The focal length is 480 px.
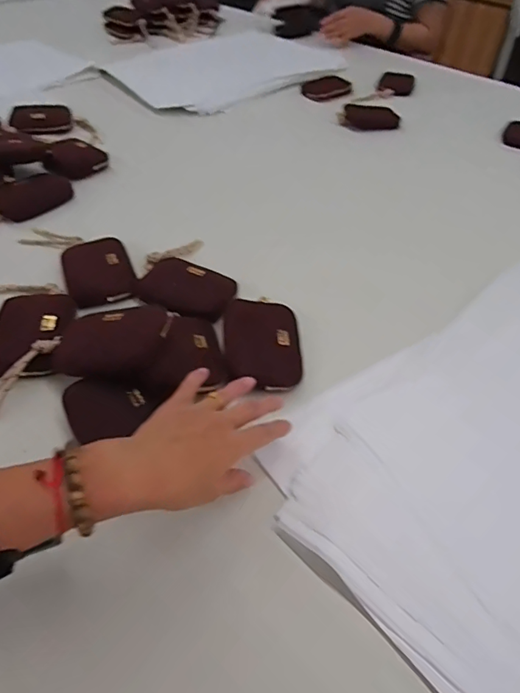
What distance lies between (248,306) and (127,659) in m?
0.350

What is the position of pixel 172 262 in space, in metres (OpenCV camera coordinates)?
(-0.109, -0.104, 0.601)

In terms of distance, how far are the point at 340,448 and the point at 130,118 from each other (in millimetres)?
810

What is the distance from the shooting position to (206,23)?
1.361 metres

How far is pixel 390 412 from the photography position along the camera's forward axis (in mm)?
487

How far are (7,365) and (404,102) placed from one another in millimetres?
972

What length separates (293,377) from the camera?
49.8 centimetres

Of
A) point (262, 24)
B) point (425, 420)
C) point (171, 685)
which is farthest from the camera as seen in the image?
point (262, 24)

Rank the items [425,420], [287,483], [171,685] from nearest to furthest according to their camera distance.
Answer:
[171,685], [287,483], [425,420]

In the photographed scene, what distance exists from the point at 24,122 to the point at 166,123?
10.22 inches

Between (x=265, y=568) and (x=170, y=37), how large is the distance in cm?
141.9

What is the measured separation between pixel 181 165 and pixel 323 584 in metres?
0.861

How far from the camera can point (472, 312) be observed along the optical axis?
59.0 cm

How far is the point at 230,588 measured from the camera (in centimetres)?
38.1

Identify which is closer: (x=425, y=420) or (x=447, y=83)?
(x=425, y=420)

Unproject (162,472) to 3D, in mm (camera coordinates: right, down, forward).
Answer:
(-66, 85, 327)

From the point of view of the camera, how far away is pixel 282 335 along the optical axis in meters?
0.521

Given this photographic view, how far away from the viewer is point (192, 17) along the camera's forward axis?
1.326 m

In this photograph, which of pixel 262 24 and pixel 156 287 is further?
pixel 262 24

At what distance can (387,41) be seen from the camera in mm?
1351

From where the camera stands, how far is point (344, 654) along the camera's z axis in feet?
1.127

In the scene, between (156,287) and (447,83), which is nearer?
(156,287)

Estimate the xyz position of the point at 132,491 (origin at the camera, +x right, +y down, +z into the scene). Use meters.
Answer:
(-0.082, 0.093, 0.310)
